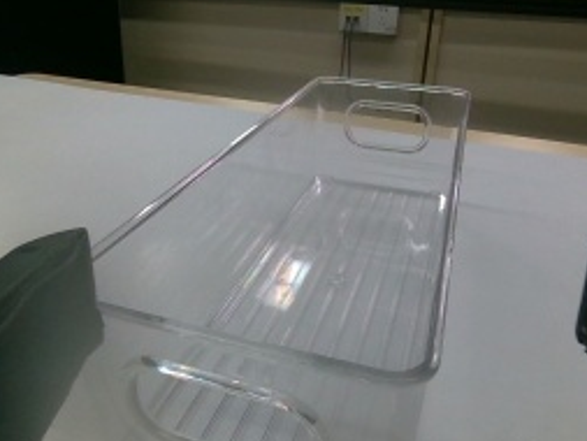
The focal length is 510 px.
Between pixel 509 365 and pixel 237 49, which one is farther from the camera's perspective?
pixel 237 49

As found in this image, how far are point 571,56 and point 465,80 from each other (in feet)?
0.901

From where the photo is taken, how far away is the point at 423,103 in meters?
0.318

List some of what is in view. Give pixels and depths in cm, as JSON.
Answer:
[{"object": "tray", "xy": [344, 249], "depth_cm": 28.5}]

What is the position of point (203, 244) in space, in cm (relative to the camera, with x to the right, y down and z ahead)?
(-3.8, 1.0, 21.4)

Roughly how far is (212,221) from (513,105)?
1432 mm

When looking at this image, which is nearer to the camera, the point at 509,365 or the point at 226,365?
the point at 226,365

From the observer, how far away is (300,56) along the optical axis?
5.078ft

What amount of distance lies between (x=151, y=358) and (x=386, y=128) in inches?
9.75

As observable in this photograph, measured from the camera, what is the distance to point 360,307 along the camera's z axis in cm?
24.1

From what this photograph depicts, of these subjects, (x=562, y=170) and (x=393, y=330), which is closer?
(x=393, y=330)

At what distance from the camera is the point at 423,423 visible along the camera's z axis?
18.5 cm

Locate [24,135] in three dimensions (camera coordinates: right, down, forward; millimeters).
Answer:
(-237, -75, 439)

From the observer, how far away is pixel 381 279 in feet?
0.854

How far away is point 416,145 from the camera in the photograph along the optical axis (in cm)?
33.3

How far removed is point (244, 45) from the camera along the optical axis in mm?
1587

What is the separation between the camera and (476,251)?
11.19 inches

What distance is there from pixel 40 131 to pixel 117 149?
95 mm
